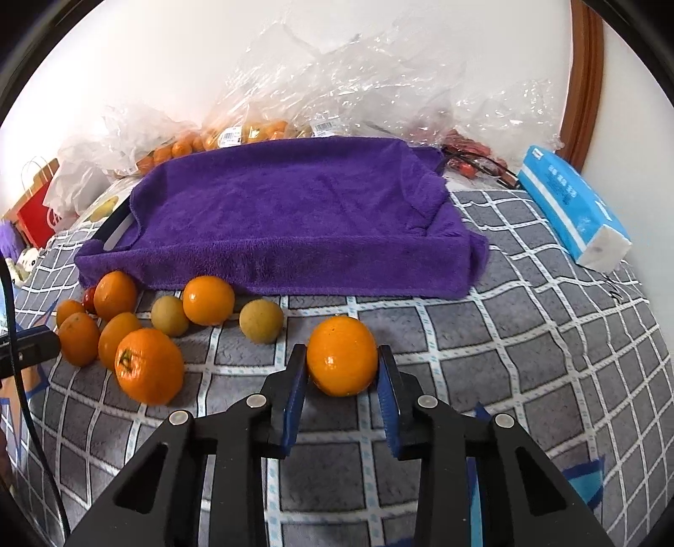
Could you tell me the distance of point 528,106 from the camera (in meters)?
0.26

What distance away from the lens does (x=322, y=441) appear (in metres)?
0.10

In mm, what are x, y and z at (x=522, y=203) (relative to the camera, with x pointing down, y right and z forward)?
(-91, 198, 225)

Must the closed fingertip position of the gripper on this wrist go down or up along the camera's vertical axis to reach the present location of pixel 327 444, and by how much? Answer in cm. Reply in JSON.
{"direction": "down", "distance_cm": 3.5}

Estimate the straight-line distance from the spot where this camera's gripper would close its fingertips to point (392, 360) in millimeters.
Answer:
35

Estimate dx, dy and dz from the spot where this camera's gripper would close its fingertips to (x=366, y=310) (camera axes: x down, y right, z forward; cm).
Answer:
(-2.2, 1.4, 2.8)

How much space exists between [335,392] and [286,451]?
0.04 meters

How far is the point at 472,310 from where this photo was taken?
0.499ft

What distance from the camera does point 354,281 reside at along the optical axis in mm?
156

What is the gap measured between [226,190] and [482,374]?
29.4 centimetres

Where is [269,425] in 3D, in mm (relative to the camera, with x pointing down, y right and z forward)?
(42, -22, 69)

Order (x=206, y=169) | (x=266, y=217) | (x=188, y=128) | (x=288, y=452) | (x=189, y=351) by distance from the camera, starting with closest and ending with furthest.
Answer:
1. (x=288, y=452)
2. (x=189, y=351)
3. (x=266, y=217)
4. (x=206, y=169)
5. (x=188, y=128)

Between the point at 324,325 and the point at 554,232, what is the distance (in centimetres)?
24.8

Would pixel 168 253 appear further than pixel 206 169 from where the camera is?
No

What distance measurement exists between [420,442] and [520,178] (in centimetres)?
34.2

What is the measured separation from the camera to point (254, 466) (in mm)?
50

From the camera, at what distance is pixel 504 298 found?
0.501ft

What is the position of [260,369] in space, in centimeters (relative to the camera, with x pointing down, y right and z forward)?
(4.5, -4.4, 13.0)

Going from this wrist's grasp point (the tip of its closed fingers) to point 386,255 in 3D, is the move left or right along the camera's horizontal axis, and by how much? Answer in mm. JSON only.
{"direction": "right", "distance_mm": 24}

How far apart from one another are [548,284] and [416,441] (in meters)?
0.18

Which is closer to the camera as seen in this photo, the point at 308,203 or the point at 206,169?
the point at 308,203

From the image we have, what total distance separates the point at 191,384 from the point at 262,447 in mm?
86

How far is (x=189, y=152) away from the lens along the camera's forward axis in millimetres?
373

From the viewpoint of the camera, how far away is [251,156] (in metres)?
0.28

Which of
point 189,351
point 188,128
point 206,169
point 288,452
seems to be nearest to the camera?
point 288,452

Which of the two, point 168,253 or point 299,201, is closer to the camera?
point 168,253

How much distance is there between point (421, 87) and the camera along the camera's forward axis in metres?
0.24
